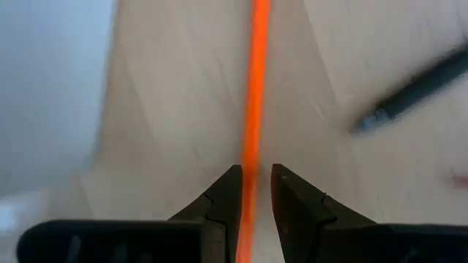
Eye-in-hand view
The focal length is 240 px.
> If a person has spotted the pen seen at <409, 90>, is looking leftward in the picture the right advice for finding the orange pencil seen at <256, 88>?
Yes.
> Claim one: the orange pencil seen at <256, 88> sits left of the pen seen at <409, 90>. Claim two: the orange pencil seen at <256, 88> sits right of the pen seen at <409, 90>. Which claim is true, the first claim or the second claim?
The first claim.
